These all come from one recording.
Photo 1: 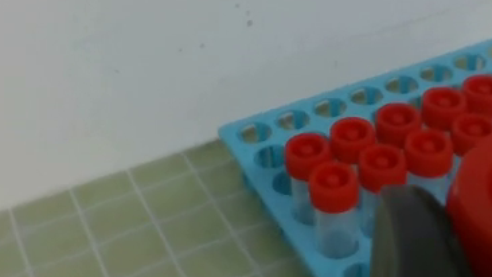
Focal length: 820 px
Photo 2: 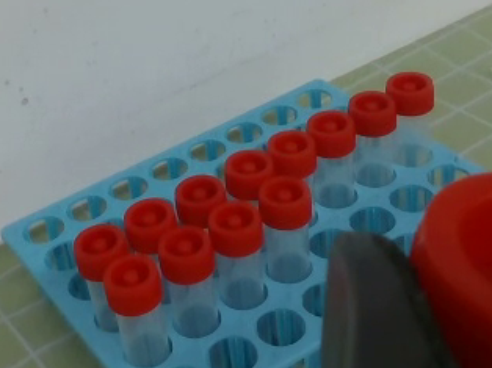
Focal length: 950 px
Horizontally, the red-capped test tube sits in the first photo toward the right.
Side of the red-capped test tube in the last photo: left.
